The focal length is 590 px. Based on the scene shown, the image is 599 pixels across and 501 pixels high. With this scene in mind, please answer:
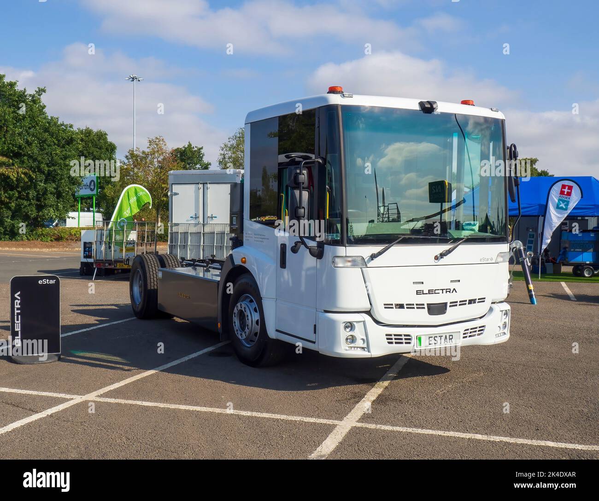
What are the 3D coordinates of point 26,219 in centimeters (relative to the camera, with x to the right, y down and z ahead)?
(-1743, -197, 3800)

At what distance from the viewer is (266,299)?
650 centimetres

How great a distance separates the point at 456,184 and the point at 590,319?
21.3ft

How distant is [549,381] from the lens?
648 cm

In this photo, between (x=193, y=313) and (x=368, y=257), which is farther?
(x=193, y=313)

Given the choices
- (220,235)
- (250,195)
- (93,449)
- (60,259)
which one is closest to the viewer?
(93,449)

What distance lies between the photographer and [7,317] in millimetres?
10406

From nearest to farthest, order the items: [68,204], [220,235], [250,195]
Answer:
[250,195], [220,235], [68,204]

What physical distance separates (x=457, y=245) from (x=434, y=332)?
0.91 m

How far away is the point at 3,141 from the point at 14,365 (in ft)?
108

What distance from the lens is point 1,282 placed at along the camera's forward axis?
16609mm

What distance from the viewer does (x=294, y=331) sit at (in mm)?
6105

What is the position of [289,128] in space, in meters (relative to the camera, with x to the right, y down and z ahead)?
(-0.11, -1.29, 6.25)

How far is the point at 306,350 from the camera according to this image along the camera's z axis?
7.70 metres

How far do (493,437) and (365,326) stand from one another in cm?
150

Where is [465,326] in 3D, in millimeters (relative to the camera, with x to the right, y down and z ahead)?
(1702, 779, 6090)

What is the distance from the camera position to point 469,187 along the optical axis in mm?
6191

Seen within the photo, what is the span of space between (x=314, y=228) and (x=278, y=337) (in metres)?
1.33

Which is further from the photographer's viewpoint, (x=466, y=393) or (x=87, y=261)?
(x=87, y=261)

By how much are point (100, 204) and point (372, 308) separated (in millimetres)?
63854

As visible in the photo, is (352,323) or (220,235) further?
(220,235)

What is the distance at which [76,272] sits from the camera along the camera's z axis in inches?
803

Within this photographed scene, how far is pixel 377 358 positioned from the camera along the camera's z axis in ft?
24.7
